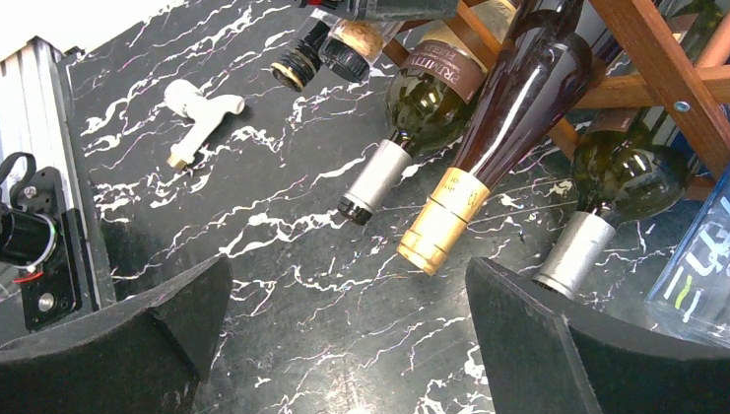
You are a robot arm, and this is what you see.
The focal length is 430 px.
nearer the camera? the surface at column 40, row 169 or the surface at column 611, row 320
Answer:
surface at column 611, row 320
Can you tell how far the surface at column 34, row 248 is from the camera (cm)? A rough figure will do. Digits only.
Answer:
46
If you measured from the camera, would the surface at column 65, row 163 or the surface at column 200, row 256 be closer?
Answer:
surface at column 200, row 256
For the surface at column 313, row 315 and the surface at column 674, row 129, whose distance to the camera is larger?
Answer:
surface at column 313, row 315
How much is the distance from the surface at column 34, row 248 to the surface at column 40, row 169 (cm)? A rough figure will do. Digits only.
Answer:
14
